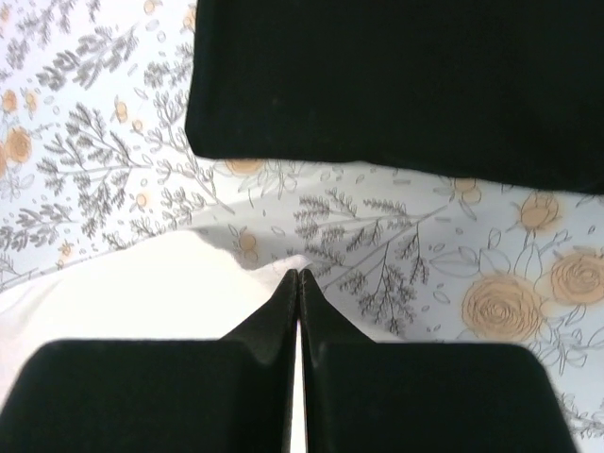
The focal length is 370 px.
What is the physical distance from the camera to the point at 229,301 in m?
0.256

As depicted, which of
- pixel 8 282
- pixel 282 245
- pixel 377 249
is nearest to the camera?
pixel 377 249

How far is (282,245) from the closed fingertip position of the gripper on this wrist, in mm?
92

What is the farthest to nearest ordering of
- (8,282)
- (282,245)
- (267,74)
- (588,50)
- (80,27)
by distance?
(8,282), (80,27), (282,245), (267,74), (588,50)

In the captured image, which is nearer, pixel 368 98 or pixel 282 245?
pixel 368 98

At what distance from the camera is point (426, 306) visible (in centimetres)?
21.3

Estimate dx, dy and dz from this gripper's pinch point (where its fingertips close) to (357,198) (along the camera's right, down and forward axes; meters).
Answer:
(0.034, -0.038, 0.071)

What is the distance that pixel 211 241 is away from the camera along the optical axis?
259mm

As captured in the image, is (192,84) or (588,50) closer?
(588,50)

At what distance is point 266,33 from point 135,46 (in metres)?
0.122

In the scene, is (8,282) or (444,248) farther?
(8,282)

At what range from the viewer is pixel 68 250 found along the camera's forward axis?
311 mm

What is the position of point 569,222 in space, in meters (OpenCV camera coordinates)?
(0.134, -0.004, 0.183)

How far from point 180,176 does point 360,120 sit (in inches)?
5.64

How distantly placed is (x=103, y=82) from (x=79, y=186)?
84mm

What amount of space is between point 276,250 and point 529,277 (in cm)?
14.6

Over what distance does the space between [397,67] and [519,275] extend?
4.87 inches

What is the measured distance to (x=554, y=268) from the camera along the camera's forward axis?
0.188 m

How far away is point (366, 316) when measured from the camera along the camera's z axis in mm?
226

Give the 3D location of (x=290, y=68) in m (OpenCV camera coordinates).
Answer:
(-0.006, -0.084, 0.192)

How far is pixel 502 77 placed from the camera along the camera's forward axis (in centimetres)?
15.9

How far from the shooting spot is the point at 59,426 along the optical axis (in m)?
0.030

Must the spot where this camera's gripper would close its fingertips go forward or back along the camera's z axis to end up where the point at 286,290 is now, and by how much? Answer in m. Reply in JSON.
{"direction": "back", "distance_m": 0.032}

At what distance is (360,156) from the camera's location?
0.589 ft

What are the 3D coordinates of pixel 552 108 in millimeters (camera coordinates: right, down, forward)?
(104, -51, 152)

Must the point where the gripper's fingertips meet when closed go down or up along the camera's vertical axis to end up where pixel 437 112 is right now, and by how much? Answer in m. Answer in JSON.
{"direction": "up", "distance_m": 0.072}

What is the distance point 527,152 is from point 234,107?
145mm
